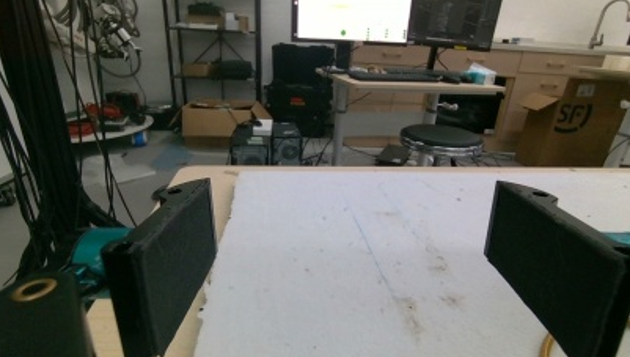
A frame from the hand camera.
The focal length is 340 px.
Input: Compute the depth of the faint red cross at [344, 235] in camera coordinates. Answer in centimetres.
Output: not in view
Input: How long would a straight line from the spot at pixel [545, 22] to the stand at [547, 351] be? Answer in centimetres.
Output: 395 cm
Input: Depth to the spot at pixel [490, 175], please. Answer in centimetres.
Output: 51 cm
